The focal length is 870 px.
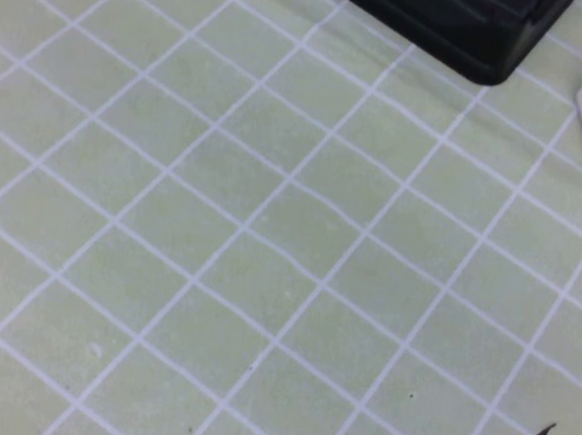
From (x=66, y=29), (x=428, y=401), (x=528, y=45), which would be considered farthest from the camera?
(x=528, y=45)

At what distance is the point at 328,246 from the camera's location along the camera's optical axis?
0.434 meters

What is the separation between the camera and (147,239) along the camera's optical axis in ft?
1.359

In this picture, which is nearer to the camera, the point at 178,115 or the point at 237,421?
the point at 237,421

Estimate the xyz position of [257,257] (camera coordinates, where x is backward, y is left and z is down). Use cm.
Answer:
(-42.2, 1.6, 1.9)

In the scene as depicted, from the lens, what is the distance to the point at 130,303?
39.4 cm

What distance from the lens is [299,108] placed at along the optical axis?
478 millimetres

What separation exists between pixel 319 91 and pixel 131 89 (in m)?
0.103

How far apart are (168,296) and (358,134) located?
146 millimetres

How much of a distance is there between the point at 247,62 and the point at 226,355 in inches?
6.97

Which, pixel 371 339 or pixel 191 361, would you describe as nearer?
pixel 191 361

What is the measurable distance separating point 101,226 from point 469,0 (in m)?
0.243

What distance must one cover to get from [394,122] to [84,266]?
0.627ft

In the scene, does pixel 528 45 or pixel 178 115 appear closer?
pixel 178 115

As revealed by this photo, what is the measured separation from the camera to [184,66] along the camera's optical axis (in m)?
0.476

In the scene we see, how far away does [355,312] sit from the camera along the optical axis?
1.370 ft

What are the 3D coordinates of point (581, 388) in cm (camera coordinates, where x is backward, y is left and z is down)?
(-42.2, -13.9, 8.2)

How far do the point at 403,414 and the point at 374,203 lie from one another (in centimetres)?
11.4

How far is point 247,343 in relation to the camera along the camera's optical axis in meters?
0.396

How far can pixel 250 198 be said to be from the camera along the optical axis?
43.9 centimetres

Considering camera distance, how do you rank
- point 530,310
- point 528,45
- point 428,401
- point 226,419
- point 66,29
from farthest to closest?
point 528,45 → point 66,29 → point 530,310 → point 428,401 → point 226,419

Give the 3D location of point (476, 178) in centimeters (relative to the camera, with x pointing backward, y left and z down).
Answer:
(-47.8, -9.9, -2.1)

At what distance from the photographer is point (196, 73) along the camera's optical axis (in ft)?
1.559
